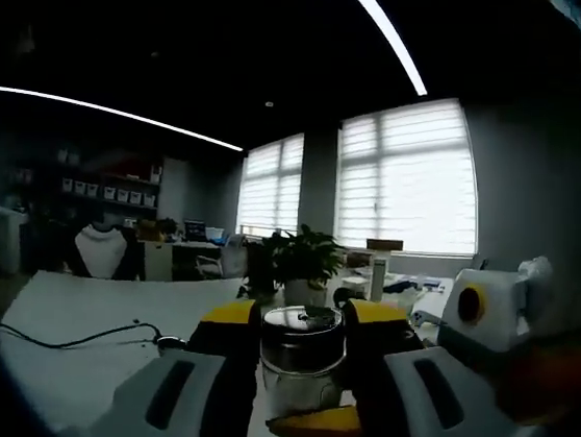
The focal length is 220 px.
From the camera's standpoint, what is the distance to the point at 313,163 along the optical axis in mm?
3061

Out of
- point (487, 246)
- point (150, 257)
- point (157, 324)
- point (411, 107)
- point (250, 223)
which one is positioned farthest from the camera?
point (250, 223)

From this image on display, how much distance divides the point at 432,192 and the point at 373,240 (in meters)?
0.918

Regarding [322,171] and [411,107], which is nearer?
[411,107]

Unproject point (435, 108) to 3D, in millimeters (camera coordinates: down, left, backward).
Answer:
(-1233, -1649, -1857)

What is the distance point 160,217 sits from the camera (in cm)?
430.2

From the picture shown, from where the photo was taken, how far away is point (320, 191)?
2.928 meters

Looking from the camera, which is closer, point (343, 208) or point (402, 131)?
point (402, 131)

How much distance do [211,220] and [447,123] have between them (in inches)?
199.30

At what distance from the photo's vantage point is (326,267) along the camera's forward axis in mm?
954

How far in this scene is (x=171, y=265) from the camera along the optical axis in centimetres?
250.5

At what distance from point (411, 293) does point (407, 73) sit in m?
1.858

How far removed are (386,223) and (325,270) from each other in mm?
1615

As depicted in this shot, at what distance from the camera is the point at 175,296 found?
2.666ft

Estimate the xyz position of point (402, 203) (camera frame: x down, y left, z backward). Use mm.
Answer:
(-147, -1211, -2149)

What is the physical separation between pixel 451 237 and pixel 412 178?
2.496 feet

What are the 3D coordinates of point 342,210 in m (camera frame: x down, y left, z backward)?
(-0.103, -0.652, -2.718)

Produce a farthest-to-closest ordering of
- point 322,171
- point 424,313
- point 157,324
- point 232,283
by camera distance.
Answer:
point 322,171
point 232,283
point 424,313
point 157,324

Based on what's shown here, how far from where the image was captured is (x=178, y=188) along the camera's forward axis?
4.677m

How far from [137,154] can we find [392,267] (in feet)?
17.521

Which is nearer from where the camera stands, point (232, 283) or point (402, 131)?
point (232, 283)

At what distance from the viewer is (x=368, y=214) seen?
245.0 centimetres

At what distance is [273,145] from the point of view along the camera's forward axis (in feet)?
12.653
